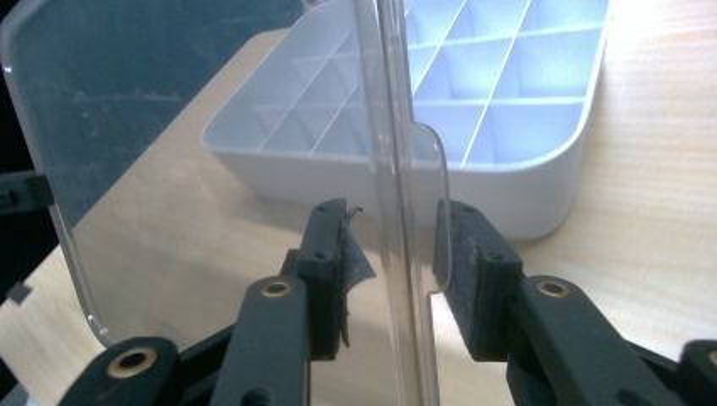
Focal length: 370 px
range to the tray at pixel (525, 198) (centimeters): 21
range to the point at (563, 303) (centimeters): 6
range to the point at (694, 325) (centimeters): 18
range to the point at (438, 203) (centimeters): 9
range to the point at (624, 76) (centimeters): 29
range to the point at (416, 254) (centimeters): 9
